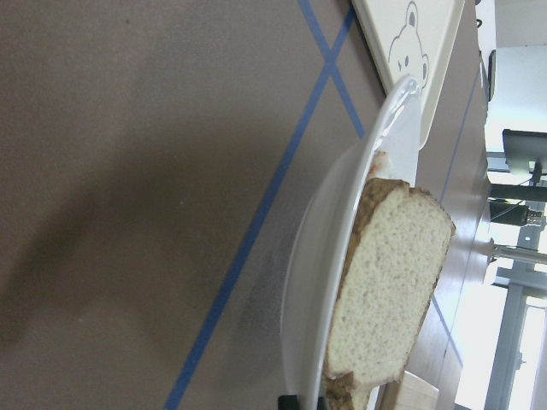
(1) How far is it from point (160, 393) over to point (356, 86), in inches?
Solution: 10.9 inches
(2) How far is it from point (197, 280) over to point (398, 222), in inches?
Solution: 4.6 inches
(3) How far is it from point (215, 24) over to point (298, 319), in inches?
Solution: 5.8 inches
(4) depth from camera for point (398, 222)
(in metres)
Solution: 0.164 metres
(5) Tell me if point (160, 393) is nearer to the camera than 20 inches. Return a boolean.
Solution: true
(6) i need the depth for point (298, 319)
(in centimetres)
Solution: 15.1 centimetres
